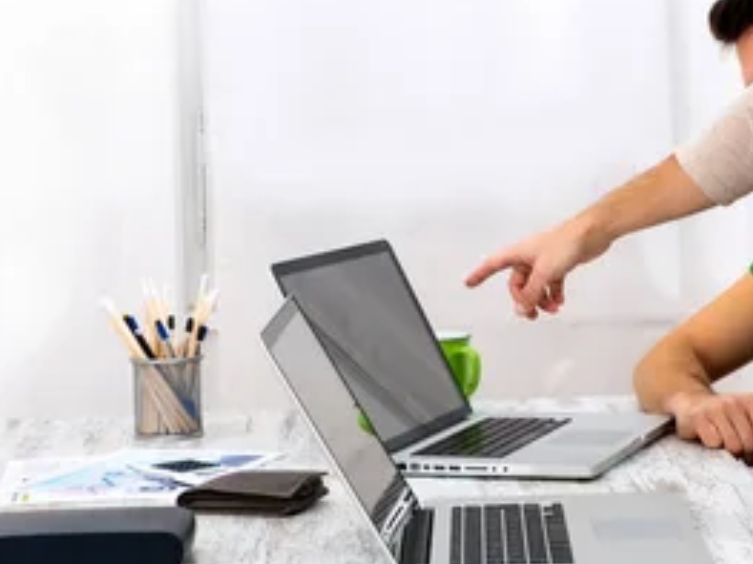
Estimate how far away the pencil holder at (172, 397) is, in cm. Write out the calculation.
Opposite edges: (167, 359), (167, 438)
Real span ≈ 9.7 cm
Span in pixels = 438 - 359 = 79 px
Focal length ≈ 1780 px
Depth = focal length · real span / span in pixels = 1780 · 9.7 / 79 = 218.6 cm
